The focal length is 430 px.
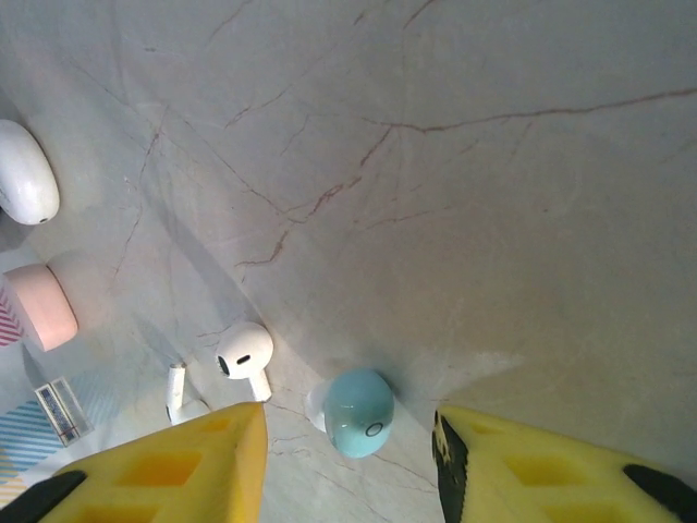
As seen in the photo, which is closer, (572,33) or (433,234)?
(572,33)

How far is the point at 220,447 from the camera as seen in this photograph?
7.0 cm

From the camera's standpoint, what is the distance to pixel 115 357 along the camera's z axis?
263mm

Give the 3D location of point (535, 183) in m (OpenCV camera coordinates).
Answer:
(0.027, -0.011, 0.060)

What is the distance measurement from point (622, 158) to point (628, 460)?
45mm

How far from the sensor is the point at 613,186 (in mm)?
53

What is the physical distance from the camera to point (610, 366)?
62mm

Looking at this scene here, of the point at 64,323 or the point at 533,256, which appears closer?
the point at 533,256

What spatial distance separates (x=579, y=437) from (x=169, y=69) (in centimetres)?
11.9

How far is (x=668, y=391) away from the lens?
0.192 feet

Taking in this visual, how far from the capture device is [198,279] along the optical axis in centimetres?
14.2

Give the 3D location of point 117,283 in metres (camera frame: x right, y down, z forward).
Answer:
(-0.108, 0.010, 0.203)

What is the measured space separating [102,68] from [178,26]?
4.8 centimetres

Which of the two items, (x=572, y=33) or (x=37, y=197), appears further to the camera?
(x=37, y=197)

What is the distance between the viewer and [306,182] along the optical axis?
0.294 ft

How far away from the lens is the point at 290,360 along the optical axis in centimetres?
12.3

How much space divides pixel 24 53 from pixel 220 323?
0.135m

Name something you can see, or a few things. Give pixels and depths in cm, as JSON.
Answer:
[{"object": "light blue earbud", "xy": [359, 411], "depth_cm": 8.7}]
